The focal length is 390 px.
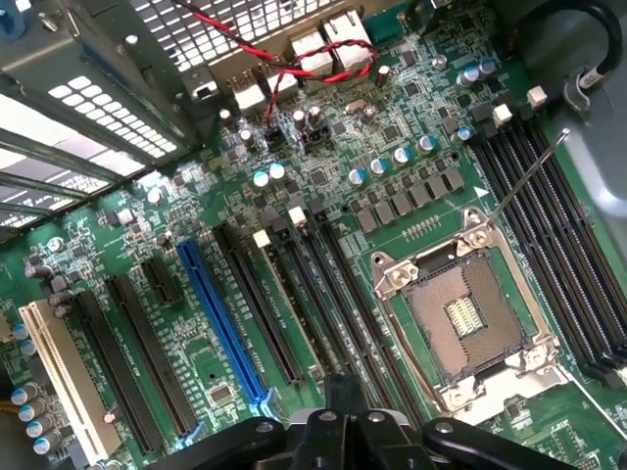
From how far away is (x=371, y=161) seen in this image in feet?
0.684

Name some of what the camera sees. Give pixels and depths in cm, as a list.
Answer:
- glossy green motherboard [412, 230]: 20.7 cm

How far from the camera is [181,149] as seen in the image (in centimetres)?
19.9

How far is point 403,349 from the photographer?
0.205 metres

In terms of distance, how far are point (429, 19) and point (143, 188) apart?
17.3cm

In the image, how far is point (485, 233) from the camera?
0.668ft

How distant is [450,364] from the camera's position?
0.668 ft

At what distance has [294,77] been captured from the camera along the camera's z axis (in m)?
0.193

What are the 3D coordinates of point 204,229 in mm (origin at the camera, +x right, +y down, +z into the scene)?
(-58, -5, 207)

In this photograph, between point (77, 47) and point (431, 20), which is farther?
point (431, 20)

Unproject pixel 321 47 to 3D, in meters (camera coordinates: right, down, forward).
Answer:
(0.004, -0.088, 0.176)

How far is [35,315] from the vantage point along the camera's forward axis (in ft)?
0.618

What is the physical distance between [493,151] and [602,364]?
0.127 metres

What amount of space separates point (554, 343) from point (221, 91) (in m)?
0.219

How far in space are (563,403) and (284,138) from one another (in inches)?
8.13

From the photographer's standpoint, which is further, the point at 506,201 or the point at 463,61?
the point at 463,61

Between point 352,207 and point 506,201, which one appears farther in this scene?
point 352,207

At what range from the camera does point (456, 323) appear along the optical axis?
0.206 meters
